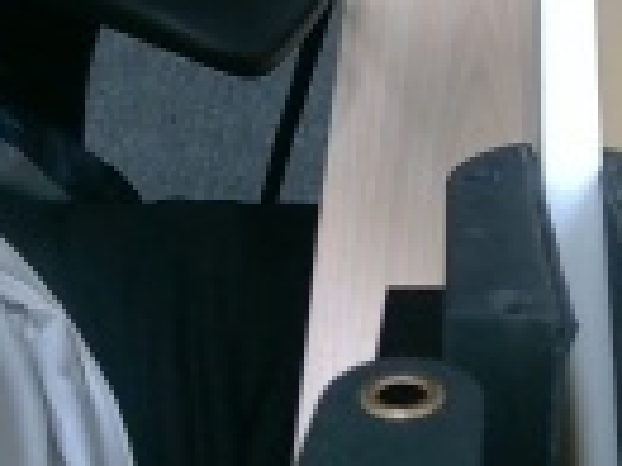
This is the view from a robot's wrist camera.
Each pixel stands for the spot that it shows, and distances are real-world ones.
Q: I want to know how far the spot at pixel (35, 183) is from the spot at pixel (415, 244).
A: 20.4 centimeters
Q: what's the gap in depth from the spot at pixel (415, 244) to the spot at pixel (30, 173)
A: 7.4 centimeters
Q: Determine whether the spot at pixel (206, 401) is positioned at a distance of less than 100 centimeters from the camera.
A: yes
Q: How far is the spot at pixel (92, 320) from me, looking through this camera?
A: 53.1 centimeters
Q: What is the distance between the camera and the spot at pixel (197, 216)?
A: 57.0 centimeters
